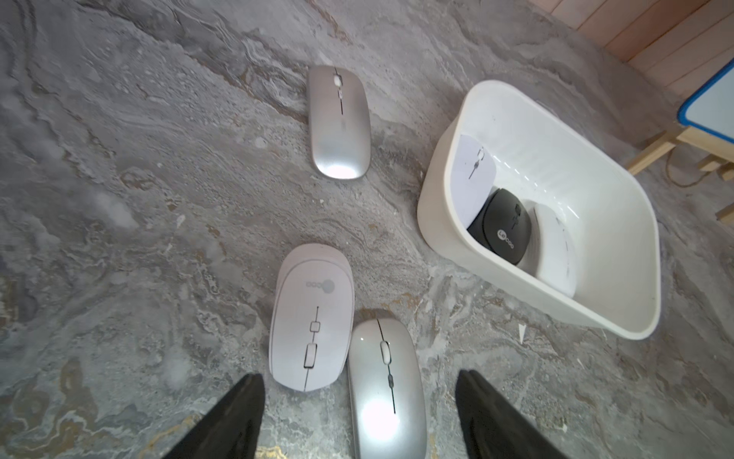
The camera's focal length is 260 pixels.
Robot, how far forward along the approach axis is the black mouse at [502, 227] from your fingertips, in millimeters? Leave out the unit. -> 156
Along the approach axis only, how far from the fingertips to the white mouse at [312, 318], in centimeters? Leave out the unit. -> 7.0
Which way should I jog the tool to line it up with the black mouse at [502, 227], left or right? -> right
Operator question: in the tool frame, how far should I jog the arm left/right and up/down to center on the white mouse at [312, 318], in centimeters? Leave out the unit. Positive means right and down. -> (-3.3, 3.8)
